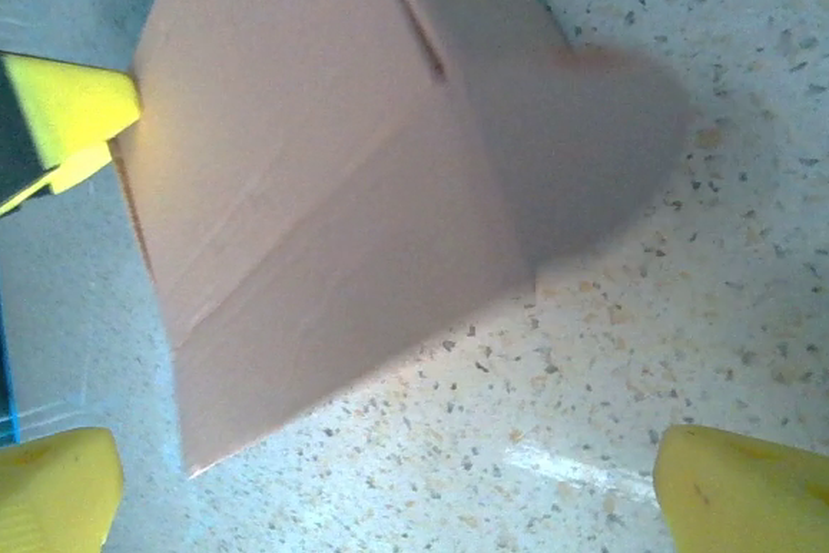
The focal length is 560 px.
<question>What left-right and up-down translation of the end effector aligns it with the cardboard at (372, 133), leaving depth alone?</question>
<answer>0.002 m left, 0.043 m up</answer>
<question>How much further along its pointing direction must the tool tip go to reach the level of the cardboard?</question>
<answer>0.041 m</answer>
